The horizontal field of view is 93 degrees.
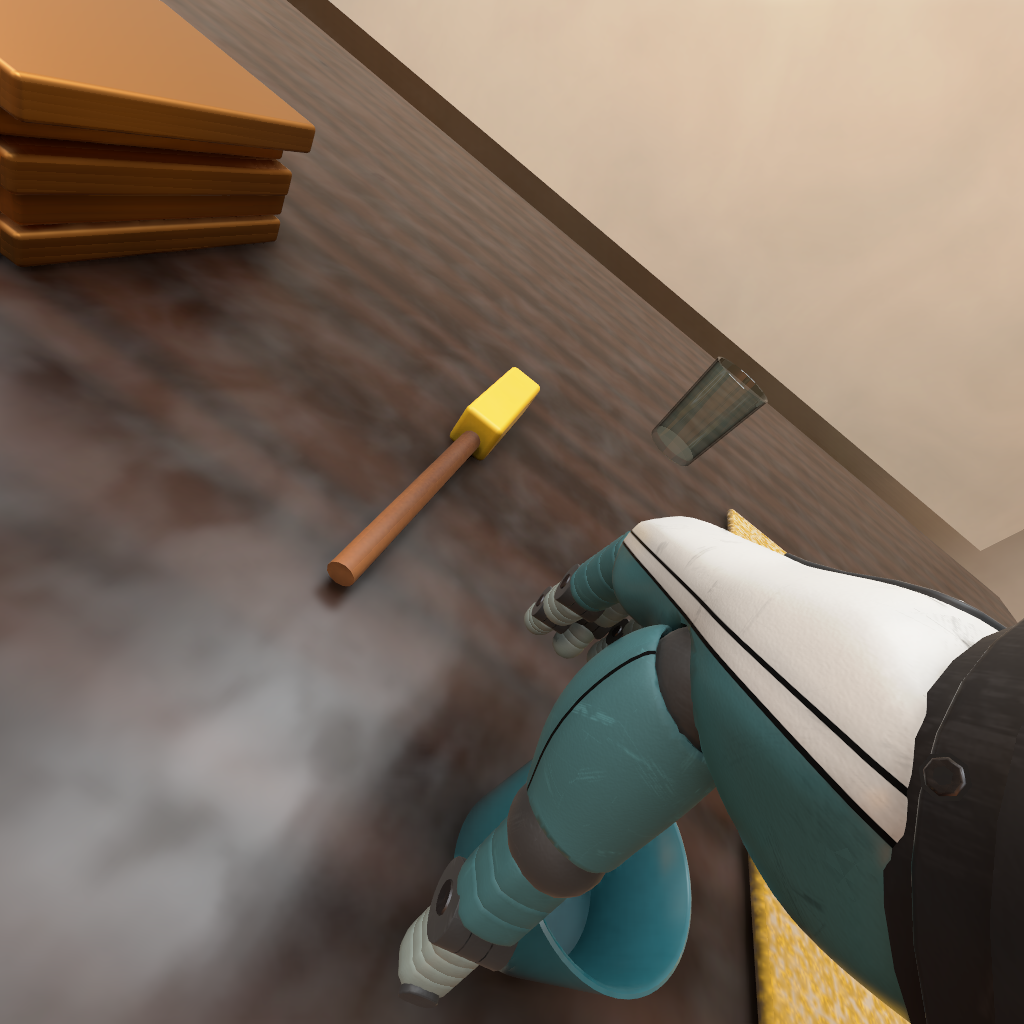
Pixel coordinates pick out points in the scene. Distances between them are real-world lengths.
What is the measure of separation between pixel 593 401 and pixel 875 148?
0.854 m

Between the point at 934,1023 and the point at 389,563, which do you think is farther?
the point at 389,563

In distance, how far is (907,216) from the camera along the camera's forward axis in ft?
2.971

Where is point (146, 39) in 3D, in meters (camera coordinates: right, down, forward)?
(-0.200, -0.258, 0.264)

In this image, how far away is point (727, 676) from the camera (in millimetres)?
68

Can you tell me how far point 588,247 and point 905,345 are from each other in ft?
2.845

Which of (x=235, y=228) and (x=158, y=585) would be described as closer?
(x=158, y=585)

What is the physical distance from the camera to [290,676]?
0.622 feet

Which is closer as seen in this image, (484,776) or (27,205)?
(484,776)

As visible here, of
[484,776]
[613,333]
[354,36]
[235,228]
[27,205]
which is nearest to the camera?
[484,776]

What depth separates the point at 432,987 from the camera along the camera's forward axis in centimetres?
11.4

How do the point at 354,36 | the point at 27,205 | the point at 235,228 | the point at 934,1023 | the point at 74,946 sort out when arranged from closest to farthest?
the point at 934,1023 → the point at 74,946 → the point at 27,205 → the point at 235,228 → the point at 354,36

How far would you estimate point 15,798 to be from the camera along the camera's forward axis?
0.133m

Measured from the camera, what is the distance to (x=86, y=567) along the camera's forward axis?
0.575ft

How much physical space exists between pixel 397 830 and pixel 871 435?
4.310ft

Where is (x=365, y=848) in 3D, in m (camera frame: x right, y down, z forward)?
(-0.051, 0.117, 0.168)

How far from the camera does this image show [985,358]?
977 mm

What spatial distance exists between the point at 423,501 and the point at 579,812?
0.198m

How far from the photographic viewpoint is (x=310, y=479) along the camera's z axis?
25.4 cm

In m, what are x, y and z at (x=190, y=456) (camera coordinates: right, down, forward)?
(-0.150, -0.026, 0.225)

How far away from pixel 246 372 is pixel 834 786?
312mm

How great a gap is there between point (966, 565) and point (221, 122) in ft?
7.038

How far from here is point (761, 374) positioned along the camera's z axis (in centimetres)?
148.5
